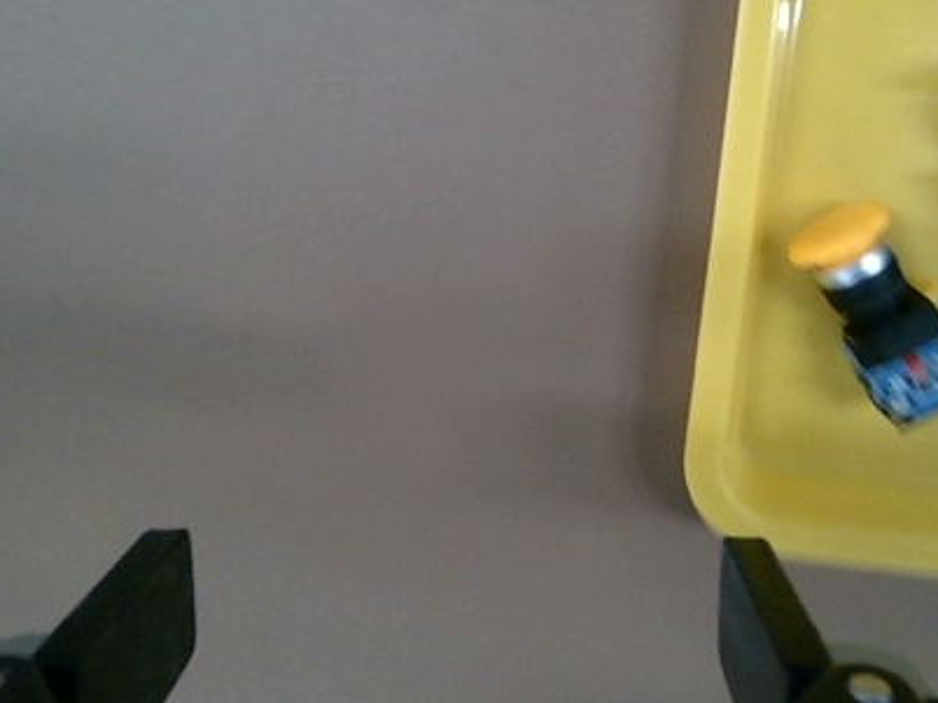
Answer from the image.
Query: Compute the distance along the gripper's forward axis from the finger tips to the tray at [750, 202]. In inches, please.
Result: Approximately 6.2 in
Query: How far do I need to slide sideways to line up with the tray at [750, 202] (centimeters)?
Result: Right: 9.1 cm
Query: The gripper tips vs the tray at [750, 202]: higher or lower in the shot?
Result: Lower
